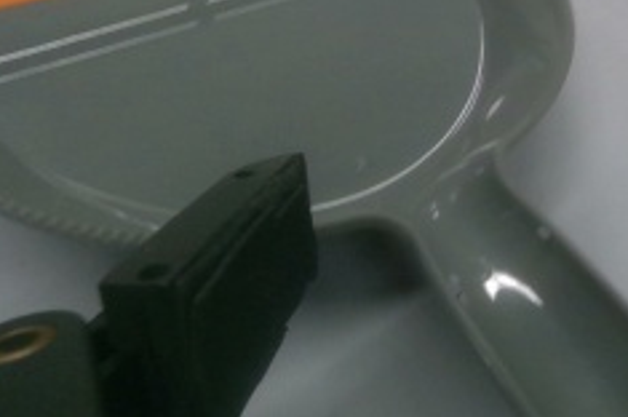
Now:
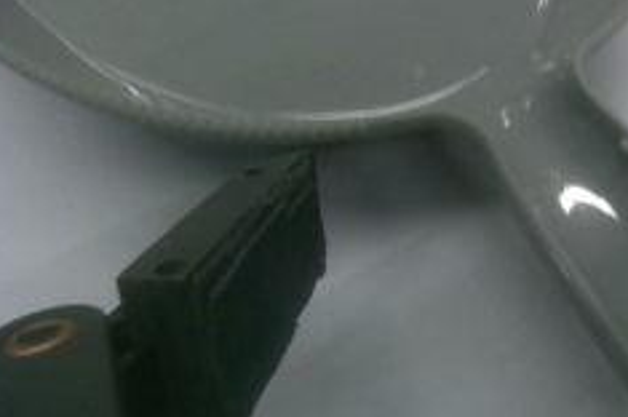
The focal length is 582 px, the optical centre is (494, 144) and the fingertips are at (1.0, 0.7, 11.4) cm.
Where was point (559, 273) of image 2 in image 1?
[481, 359]
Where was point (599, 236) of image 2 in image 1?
[522, 319]
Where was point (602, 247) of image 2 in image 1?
[524, 329]
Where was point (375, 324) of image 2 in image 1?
out of view
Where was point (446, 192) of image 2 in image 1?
[386, 287]
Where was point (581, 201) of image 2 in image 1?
[505, 286]
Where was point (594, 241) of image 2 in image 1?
[516, 324]
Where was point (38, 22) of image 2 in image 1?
out of view
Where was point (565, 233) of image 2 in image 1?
[488, 319]
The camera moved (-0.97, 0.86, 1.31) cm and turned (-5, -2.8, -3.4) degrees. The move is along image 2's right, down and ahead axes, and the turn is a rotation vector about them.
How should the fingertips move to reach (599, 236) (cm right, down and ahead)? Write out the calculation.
Same point in image 1: (522, 319)
Lens distortion: small
Corrected for the turn = (522, 319) rotated by (5, 2.8, 3.4) degrees = (541, 268)
Parallax in x = 541 - 599 = -58 px
Pixels from centre = 541 - 494 = 47 px
Depth = (focal length × move right - pixels from centre × move ahead) / parallax = (582 × (-0.97) - 47 × 1.31) / (-58) = (-564.54 - 61.57) / (-58) = -626.11 / (-58) = 10.8 cm
Right of the camera = (x - centre x) × depth / focal length = (599 - 494) × 10.8 / 582 = 1.9 cm
Down from the camera = (y - centre y) × depth / focal length = (236 - 144) × 10.8 / 582 = 1.7 cm
Offset = (right, down, depth) - fingertips = (1.9, 1.7, 10.8) - (1.0, 0.7, 11.4) = (0.9, 1.0, -0.6) cm
Between the fingers? yes
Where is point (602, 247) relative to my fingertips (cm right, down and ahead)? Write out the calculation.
Same point in image 1: (524, 329)
Lens distortion: small
Corrected for the turn = (524, 329) rotated by (5, 2.8, 3.4) degrees = (542, 277)
Parallax in x = 542 - 602 = -60 px
Pixels from centre = 542 - 494 = 48 px
Depth = (focal length × move right - pixels from centre × move ahead) / parallax = (582 × (-0.97) - 48 × 1.31) / (-60) = (-564.54 - 62.88) / (-60) = -627.42 / (-60) = 10.5 cm
Right of the camera = (x - centre x) × depth / focal length = (602 - 494) × 10.5 / 582 = 1.9 cm
Down from the camera = (y - centre y) × depth / focal length = (247 - 144) × 10.5 / 582 = 1.9 cm
Offset = (right, down, depth) - fingertips = (1.9, 1.9, 10.5) - (1.0, 0.7, 11.4) = (0.9, 1.2, -0.9) cm
Between the fingers? yes
